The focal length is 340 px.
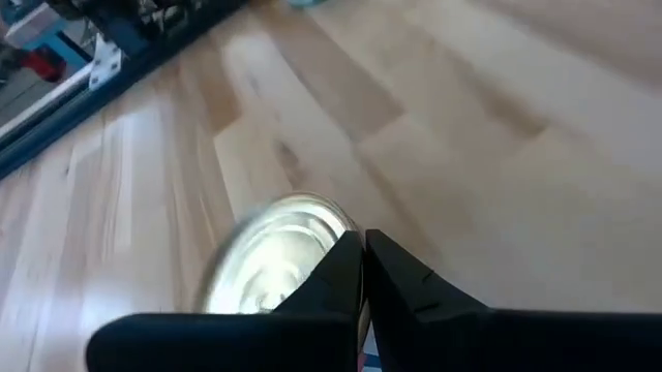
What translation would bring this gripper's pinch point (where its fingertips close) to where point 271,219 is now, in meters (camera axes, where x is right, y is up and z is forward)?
(-0.038, 0.005, 0.040)

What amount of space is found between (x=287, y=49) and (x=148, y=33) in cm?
20.7

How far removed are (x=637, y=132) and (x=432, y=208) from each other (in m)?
0.10

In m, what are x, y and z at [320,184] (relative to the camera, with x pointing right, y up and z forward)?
(-0.008, 0.003, 0.208)

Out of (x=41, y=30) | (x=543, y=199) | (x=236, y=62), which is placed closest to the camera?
(x=543, y=199)

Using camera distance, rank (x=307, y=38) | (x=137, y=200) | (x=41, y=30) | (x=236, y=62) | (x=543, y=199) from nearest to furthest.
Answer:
(x=543, y=199)
(x=137, y=200)
(x=307, y=38)
(x=236, y=62)
(x=41, y=30)

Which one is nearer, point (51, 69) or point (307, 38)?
point (307, 38)

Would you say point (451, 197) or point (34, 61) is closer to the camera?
point (451, 197)

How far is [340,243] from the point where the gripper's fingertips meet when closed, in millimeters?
18

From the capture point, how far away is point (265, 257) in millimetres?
145

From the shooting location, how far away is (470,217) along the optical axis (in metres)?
0.16

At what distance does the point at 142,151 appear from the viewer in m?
0.32

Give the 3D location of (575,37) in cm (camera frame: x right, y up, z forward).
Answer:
(13.9, 8.7, 19.0)

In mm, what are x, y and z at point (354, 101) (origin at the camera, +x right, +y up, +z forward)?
(15, 62, 236)

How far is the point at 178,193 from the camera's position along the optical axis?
263 mm

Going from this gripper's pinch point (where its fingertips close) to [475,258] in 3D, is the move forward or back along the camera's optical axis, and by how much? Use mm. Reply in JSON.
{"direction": "forward", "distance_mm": 40}

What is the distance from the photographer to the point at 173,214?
25.1 cm

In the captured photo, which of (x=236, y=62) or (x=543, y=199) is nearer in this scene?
(x=543, y=199)

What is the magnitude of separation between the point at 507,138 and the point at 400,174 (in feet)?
0.19

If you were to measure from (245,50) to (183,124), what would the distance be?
0.335ft

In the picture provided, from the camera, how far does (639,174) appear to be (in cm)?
14.1

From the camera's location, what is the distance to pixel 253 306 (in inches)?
5.48

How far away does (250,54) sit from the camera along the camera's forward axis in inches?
13.21

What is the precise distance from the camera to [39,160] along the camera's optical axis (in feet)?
1.35

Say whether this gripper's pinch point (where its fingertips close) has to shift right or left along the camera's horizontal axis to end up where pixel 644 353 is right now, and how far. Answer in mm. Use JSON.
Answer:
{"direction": "right", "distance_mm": 24}

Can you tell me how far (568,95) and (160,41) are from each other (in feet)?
1.39

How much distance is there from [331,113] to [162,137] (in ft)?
0.59
